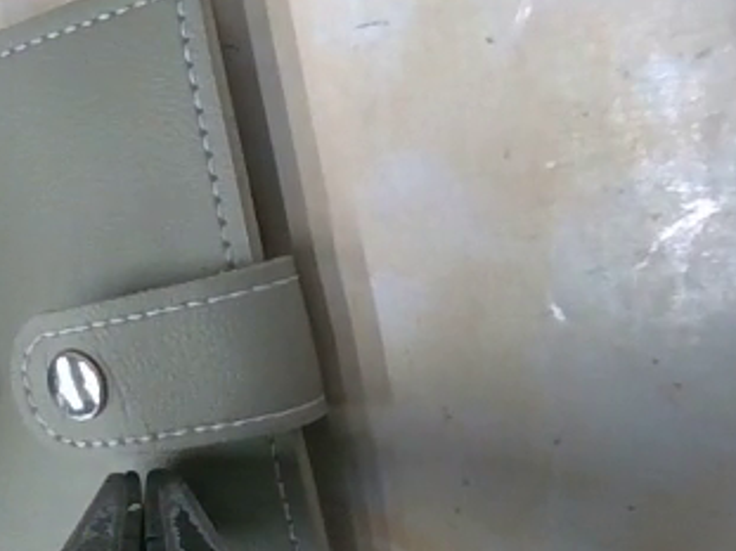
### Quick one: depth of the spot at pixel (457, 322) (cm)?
I'd estimate 12.3 centimetres.

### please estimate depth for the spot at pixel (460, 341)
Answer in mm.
Approximately 124 millimetres.

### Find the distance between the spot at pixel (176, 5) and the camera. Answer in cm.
Depth: 13.2 centimetres.

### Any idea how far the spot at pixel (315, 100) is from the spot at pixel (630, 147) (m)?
It comes to 0.043 metres.

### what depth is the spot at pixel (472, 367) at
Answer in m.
Somewhere near 0.123 metres.

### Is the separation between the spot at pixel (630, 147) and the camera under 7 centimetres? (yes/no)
No

